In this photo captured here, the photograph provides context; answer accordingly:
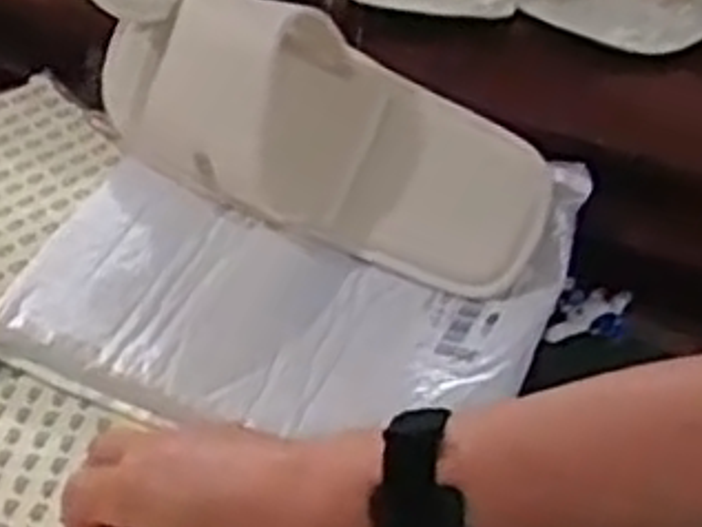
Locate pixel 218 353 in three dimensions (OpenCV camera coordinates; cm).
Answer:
(-6.8, 4.6, 67.2)

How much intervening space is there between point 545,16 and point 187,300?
0.823 feet

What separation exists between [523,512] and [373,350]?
17.6 cm

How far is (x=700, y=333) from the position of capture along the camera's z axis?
707 mm

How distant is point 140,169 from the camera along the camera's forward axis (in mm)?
757

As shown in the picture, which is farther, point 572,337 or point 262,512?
point 572,337

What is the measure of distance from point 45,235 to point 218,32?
0.486 feet

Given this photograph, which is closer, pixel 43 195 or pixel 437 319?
pixel 437 319

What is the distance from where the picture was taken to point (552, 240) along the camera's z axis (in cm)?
67.8

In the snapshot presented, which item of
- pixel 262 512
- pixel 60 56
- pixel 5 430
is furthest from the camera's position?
pixel 60 56

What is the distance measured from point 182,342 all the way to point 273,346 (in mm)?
49

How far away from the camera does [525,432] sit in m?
0.50

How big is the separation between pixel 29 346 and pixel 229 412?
11.6 cm

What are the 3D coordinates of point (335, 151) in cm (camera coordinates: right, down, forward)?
(-0.8, -6.1, 71.0)

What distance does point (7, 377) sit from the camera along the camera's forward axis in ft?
2.24

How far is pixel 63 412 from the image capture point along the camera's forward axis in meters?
0.67

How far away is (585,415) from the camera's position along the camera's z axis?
19.43 inches

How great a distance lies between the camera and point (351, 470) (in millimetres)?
530

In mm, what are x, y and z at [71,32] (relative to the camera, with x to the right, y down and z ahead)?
(-170, -141, 795)

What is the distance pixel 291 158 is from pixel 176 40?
0.10 m

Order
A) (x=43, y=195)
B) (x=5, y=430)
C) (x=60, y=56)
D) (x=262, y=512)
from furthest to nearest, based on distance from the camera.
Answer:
1. (x=60, y=56)
2. (x=43, y=195)
3. (x=5, y=430)
4. (x=262, y=512)

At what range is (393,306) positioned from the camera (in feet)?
2.23

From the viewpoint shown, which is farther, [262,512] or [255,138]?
[255,138]
